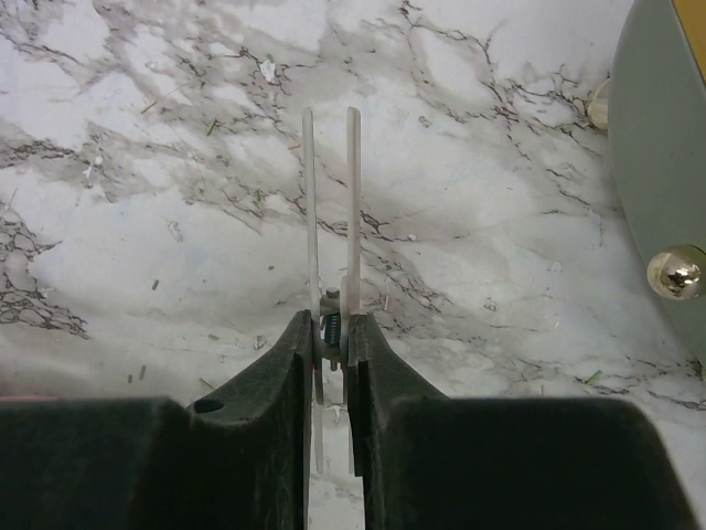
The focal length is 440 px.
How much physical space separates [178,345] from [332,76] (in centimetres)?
17.5

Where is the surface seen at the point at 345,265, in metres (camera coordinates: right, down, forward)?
(-0.005, -0.001, 0.242)

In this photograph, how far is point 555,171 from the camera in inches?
9.18

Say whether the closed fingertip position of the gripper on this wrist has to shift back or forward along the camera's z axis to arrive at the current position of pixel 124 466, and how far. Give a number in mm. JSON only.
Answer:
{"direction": "back", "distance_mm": 118}

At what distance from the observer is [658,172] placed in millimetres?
175

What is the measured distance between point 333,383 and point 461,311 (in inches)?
3.26

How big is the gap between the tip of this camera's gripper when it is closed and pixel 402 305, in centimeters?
9.9

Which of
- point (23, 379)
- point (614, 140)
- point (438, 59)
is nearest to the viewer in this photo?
point (614, 140)

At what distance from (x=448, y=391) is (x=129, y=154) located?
22.5cm

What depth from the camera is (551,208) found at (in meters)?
0.235

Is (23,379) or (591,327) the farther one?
(23,379)

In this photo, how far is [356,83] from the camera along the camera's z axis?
23.6cm

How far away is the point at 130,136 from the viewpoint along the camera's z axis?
0.803 ft

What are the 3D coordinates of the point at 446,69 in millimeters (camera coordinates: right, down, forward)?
(49, -107, 233)

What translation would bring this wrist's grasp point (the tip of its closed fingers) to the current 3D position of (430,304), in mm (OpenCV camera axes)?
(49, 2, 92)

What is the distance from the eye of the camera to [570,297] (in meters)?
0.237

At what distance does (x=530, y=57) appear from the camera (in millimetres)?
230

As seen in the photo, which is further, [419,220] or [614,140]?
[419,220]

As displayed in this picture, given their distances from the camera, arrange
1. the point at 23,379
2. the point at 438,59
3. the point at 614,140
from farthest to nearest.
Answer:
the point at 23,379, the point at 438,59, the point at 614,140

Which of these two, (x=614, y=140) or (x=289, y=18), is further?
(x=289, y=18)

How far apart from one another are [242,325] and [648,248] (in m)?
0.212

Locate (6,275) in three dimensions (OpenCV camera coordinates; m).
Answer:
(-0.207, 0.005, 0.254)

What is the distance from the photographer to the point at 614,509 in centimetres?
3.0

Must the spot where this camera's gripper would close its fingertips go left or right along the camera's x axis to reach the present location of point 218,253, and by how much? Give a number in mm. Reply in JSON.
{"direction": "left", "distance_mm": 70}

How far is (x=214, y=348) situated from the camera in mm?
250

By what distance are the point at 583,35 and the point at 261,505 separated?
0.266m

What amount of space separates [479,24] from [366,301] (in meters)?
0.161
